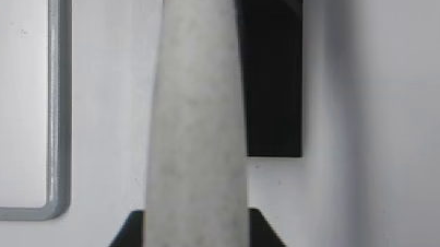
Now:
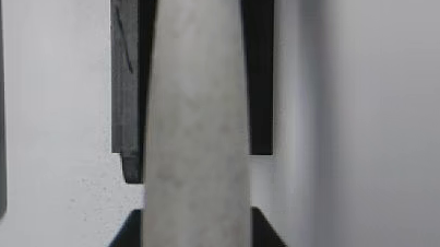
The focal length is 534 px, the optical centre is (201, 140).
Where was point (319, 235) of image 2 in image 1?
[344, 232]
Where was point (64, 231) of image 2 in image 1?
[119, 225]
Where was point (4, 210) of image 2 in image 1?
[69, 205]
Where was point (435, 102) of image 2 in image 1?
out of view
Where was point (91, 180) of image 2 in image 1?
[143, 181]
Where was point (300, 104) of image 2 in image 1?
[326, 115]
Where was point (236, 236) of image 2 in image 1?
moved
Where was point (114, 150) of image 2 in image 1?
hidden
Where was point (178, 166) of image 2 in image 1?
moved
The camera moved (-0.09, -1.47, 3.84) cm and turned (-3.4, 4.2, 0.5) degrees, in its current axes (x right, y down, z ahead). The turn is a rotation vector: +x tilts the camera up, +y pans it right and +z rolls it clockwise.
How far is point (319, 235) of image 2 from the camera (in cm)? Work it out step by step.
Match in image 1: (344, 232)
Lens distortion: small
With the camera's turn undone = (344, 232) rotated by (3.4, -4.2, -0.5) degrees = (302, 197)
Shift in y = 197 - 235 = -38 px
Pixels from centre = 197 - 140 = 57 px
Depth = (focal length · move down - pixels from centre · move ahead) / shift = (534 · (-1.47) - 57 · 3.84) / (-38) = (-784.98 - 218.88) / (-38) = -1003.86 / (-38) = 26.4 cm
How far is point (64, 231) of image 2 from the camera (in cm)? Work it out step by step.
Match in image 1: (119, 225)
Lens distortion: small
With the camera's turn undone = (119, 225) rotated by (3.4, -4.2, -0.5) degrees = (80, 195)
Shift in y = 195 - 231 = -36 px
Pixels from centre = 195 - 140 = 55 px
Depth = (focal length · move down - pixels from centre · move ahead) / shift = (534 · (-1.47) - 55 · 3.84) / (-36) = (-784.98 - 211.2) / (-36) = -996.18 / (-36) = 27.7 cm
